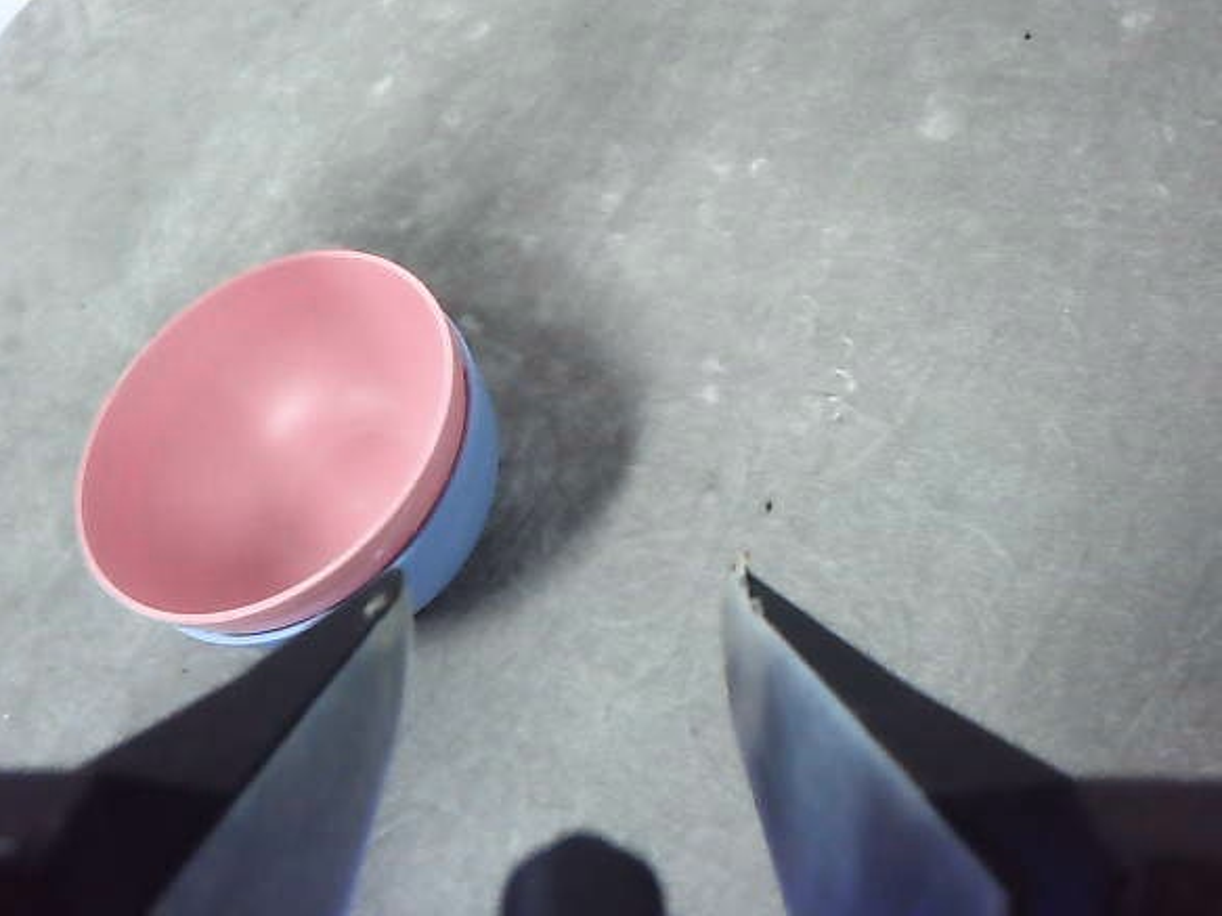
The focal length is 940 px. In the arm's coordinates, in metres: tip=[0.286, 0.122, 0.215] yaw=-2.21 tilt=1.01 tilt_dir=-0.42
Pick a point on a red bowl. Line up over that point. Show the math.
Red bowl: at (269, 434)
Where the gripper would land: (773, 855)
Offset right in the picture ≈ -0.196 m
Offset up in the picture ≈ 0.172 m
Picture right, in the arm's axes = (cos(yaw), sin(yaw)) = (cos(-2.21), sin(-2.21)) = (-0.597, -0.803)
Picture up, in the arm's axes = (-sin(yaw), cos(yaw)) = (0.803, -0.597)
Move = offset right × picture right + offset up × picture up = -0.196 × (-0.597, -0.803) + 0.172 × (0.803, -0.597) = (0.255, 0.055) m
New position = tip + move = (0.286, 0.122) + (0.255, 0.055) = (0.541, 0.177) m
Length of the move = √(0.255² + 0.055²) = 0.261 m
Lined up before the move (within 0.02 m)? 0.261 ≥ 0.02, so no
